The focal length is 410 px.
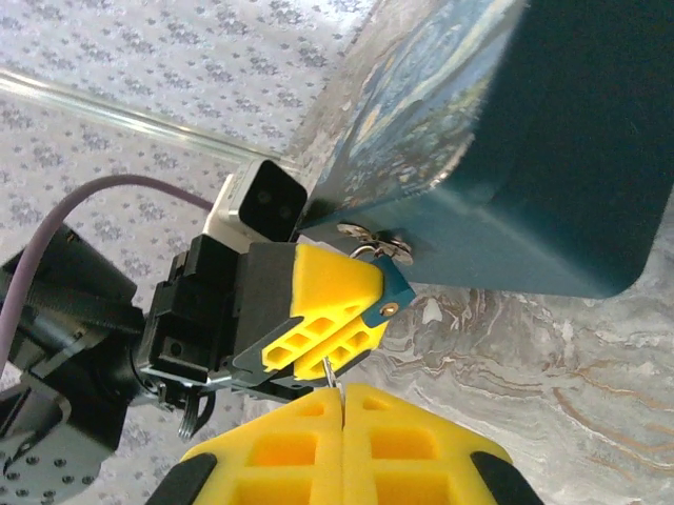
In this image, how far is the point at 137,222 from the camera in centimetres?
78.1

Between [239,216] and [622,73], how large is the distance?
0.565 ft

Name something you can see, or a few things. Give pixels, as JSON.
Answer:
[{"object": "key", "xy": [329, 370]}]

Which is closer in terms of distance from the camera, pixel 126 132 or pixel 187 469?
pixel 187 469

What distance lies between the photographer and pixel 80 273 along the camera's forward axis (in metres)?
0.205

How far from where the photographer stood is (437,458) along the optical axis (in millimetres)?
64

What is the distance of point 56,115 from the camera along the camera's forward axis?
765 mm

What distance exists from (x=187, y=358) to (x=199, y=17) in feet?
1.881

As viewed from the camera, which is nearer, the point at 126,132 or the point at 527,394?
the point at 527,394

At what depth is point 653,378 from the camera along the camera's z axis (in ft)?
0.497

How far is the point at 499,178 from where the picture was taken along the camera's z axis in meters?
0.108

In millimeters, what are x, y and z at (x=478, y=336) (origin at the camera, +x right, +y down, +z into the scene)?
(81, 49, 238)

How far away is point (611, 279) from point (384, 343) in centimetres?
22.1

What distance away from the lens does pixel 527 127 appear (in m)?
0.111

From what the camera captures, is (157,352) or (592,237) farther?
(157,352)

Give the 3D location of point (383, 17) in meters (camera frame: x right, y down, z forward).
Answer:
(0.054, -0.285, 0.495)

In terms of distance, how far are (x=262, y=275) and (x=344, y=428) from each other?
120mm

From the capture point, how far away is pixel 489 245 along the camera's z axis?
0.429 feet
